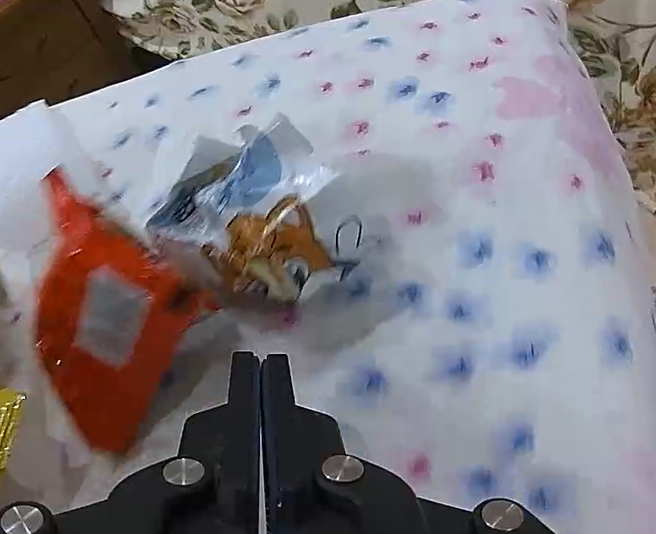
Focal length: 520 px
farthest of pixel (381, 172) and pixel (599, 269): pixel (381, 172)
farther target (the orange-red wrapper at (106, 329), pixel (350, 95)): pixel (350, 95)
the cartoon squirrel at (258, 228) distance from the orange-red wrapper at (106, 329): 0.051 meters
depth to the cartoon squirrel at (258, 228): 0.137 meters
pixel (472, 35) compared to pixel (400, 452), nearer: pixel (400, 452)
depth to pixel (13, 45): 1.010 meters
